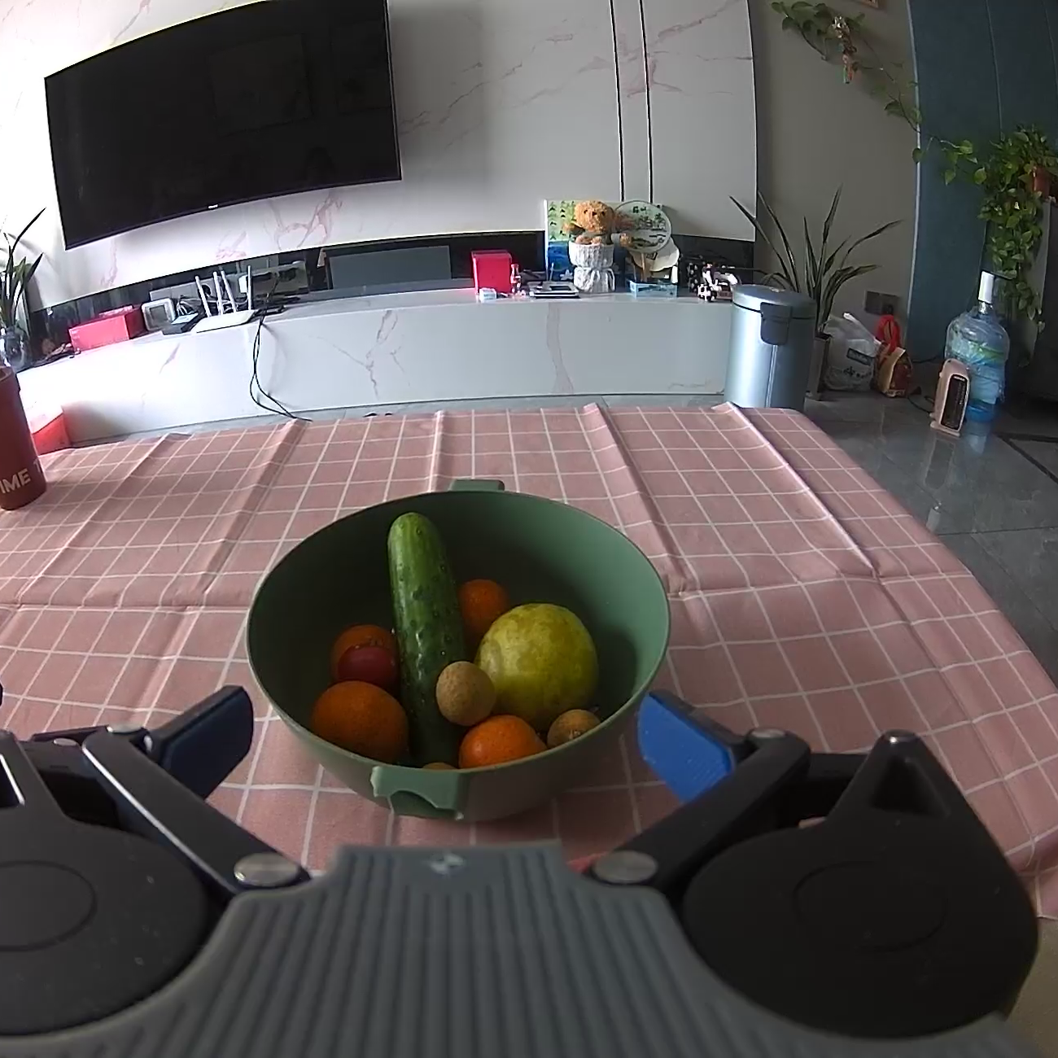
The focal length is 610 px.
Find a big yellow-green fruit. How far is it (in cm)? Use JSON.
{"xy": [536, 655], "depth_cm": 27.2}
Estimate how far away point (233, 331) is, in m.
1.685
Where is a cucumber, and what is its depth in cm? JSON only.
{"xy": [427, 615], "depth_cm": 29.7}
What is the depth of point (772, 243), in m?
1.682
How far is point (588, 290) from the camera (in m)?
1.727
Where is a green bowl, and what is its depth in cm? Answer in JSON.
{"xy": [549, 553], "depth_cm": 34.2}
